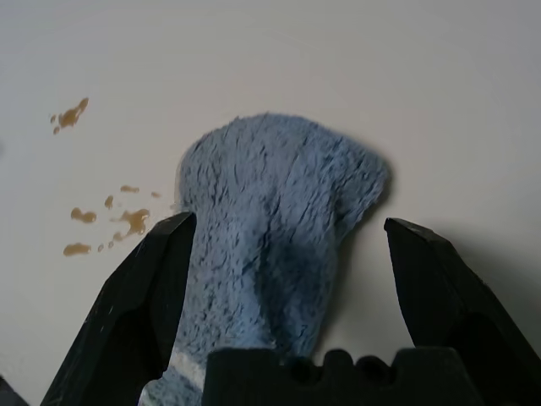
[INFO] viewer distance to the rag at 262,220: 146 millimetres
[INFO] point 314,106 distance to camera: 198 millimetres
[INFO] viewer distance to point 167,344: 90 millimetres
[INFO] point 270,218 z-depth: 146 millimetres
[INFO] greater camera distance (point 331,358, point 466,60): Point 466,60
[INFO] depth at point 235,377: 57 millimetres
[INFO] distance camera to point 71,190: 300 millimetres
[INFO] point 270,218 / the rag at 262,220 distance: 4 millimetres
